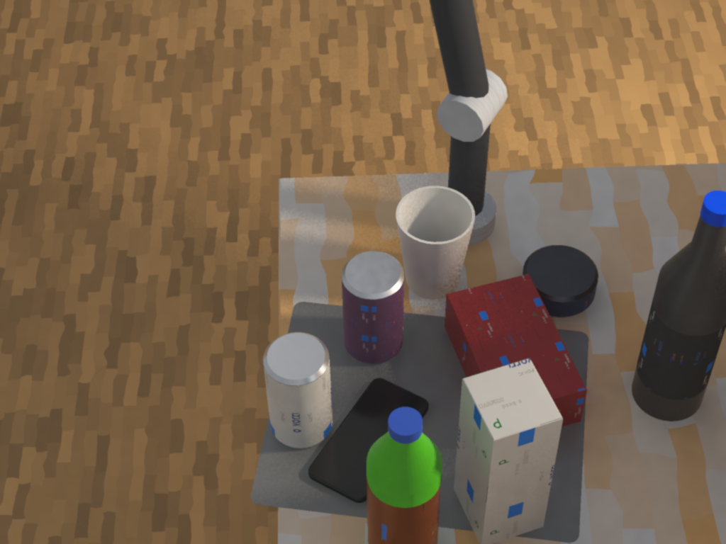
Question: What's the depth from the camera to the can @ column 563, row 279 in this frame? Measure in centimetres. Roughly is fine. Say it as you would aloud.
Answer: one hundred fifty-two centimetres

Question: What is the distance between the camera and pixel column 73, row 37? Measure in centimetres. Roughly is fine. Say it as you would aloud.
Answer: two hundred ninety-two centimetres

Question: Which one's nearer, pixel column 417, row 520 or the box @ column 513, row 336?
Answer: pixel column 417, row 520

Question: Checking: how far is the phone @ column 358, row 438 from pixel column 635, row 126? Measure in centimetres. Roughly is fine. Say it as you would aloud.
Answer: one hundred forty-nine centimetres

